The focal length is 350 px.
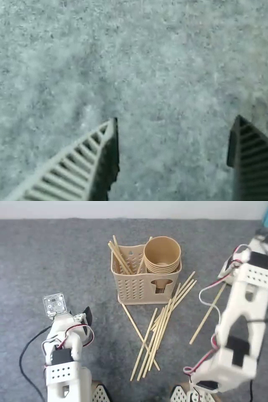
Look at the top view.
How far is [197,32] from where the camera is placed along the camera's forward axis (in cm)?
20.1

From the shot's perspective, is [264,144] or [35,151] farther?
[35,151]

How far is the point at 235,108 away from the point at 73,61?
91 millimetres

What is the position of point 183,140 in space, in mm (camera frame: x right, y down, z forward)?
(25, 20, 178)

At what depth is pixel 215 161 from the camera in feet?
0.570

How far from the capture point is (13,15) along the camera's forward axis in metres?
0.205

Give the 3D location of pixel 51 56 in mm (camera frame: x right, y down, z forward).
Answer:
(-45, -24, 195)

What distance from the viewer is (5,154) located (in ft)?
0.578

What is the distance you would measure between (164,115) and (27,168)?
7.1 centimetres

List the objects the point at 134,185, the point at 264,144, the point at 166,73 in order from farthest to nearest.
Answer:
the point at 166,73
the point at 134,185
the point at 264,144

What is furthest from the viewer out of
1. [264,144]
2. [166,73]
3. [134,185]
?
[166,73]

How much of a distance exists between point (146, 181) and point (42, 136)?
0.056 meters

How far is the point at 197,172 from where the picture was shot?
0.564 feet

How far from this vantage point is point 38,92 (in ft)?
0.614

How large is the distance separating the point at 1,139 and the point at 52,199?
0.099m

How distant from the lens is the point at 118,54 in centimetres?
19.5

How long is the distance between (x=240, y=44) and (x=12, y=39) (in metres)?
0.130

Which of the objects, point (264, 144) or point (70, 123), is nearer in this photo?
point (264, 144)

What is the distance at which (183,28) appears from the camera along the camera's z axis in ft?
0.662

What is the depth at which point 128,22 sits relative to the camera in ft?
0.667

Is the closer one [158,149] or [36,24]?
[158,149]

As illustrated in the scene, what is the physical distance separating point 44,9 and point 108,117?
3.05 inches

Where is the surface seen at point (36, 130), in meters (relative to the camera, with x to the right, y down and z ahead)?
(-0.048, 0.015, 0.180)
